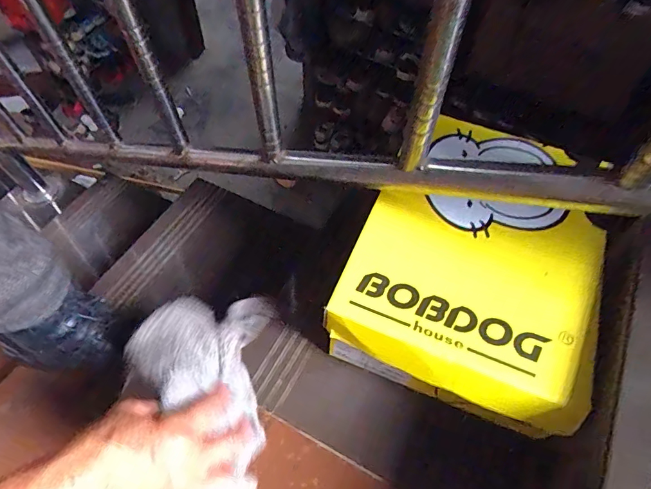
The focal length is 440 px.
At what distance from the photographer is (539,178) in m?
0.316

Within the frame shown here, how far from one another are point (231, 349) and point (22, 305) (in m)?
0.211

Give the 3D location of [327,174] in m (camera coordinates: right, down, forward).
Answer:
(0.002, -0.070, 0.435)

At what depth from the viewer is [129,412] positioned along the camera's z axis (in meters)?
0.324

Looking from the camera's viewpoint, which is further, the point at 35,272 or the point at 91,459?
the point at 35,272

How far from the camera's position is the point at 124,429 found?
1.003ft

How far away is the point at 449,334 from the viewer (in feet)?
1.178

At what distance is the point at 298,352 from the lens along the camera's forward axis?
0.453 metres

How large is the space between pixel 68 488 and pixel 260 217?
52.7cm

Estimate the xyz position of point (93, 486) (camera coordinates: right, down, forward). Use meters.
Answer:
(-0.149, 0.156, 0.280)

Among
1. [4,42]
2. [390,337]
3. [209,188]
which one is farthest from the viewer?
[209,188]

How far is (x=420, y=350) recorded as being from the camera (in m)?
0.354

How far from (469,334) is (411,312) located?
0.163 feet

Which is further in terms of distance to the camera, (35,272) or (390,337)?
(35,272)

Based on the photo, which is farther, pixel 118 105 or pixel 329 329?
pixel 118 105

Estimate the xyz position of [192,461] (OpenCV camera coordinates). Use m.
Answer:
(-0.096, 0.155, 0.312)

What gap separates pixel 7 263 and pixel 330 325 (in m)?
0.310

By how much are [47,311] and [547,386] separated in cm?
48.2

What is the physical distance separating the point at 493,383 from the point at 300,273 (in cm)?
48.3

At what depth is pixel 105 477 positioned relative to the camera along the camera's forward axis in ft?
0.938

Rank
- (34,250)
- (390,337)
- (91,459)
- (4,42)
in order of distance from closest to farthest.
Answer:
(91,459) < (390,337) < (34,250) < (4,42)

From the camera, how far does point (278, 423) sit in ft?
1.377

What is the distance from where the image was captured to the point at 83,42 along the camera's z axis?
47.7 centimetres
